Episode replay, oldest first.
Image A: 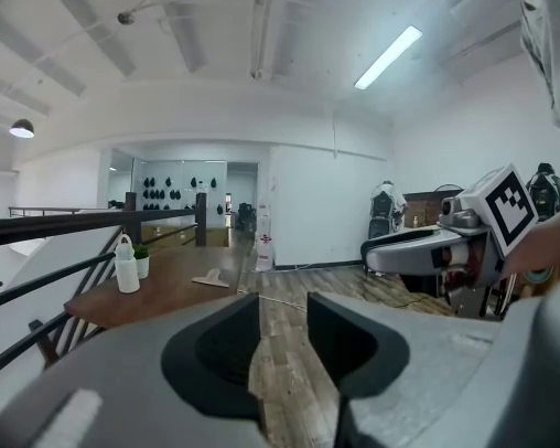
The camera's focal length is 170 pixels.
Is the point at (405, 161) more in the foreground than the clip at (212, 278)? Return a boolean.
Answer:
False
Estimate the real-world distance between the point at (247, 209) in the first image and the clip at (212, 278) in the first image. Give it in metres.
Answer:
4.50
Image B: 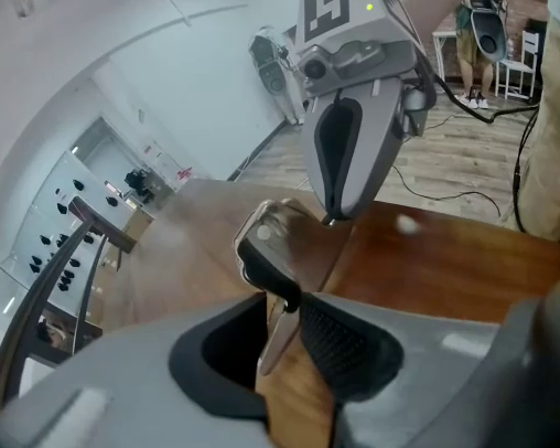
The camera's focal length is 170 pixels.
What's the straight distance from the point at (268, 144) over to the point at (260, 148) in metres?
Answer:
0.17
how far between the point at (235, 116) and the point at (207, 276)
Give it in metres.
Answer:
2.29
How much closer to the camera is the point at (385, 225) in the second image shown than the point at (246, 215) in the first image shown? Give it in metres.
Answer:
4.98
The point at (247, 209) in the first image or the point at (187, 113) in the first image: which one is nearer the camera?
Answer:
point at (187, 113) in the first image
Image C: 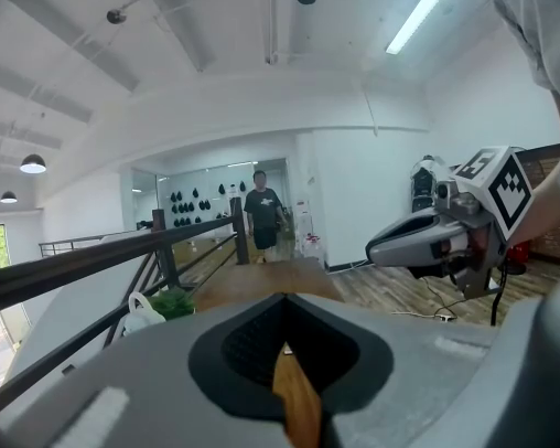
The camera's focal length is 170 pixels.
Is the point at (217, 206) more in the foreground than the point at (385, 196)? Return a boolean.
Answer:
False
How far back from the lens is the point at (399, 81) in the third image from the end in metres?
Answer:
1.97
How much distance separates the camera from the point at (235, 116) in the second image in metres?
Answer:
1.90
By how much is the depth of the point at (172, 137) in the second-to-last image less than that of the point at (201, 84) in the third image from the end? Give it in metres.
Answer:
0.67
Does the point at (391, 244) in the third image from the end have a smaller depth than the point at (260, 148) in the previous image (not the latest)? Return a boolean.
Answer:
True
